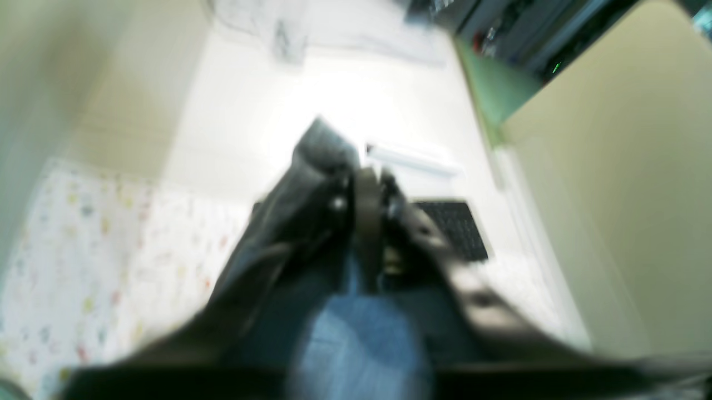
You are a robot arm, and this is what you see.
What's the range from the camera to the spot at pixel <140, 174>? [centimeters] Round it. 39 cm.
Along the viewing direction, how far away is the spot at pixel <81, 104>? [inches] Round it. 16 in.
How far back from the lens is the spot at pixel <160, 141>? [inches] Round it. 17 in.
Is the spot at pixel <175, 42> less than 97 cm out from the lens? Yep.
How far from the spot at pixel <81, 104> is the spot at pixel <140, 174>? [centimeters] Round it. 14 cm.
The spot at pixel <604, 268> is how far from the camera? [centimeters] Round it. 59 cm.
